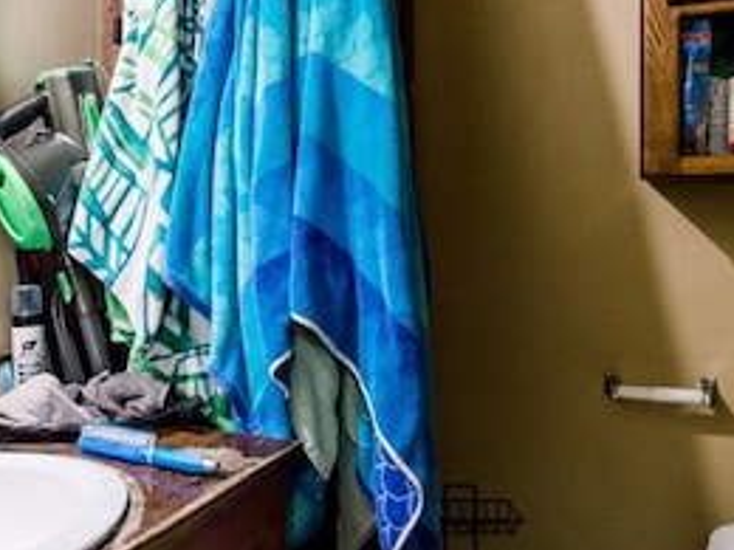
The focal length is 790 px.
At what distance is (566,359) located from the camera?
4.66 ft

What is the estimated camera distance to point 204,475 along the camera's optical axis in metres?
0.82

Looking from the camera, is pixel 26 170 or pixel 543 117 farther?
pixel 543 117

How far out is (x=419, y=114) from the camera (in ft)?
4.82

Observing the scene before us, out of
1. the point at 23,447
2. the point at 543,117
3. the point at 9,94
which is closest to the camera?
the point at 23,447

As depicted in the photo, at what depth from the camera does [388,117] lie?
0.99 metres

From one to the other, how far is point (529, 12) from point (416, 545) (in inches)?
35.6

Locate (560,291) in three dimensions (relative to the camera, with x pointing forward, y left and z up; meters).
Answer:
(1.41, -0.33, -0.03)

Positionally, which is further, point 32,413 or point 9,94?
point 9,94

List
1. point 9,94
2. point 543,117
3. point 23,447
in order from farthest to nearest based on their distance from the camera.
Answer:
point 543,117
point 9,94
point 23,447

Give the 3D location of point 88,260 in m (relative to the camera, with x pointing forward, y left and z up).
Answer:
(1.04, 0.38, 0.02)

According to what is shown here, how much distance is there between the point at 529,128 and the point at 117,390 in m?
0.83

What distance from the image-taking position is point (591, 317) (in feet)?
4.60

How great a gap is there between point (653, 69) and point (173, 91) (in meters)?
0.69

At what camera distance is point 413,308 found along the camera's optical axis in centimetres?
100

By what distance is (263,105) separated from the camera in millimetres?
975

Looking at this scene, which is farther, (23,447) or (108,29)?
(108,29)

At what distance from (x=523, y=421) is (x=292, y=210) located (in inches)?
27.2

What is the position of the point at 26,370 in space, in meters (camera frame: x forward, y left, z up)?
(1.02, 0.45, -0.13)

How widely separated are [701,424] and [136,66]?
3.47 feet

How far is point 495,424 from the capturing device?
147cm

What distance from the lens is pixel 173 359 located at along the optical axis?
1.08 m

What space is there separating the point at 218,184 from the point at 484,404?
0.71 metres
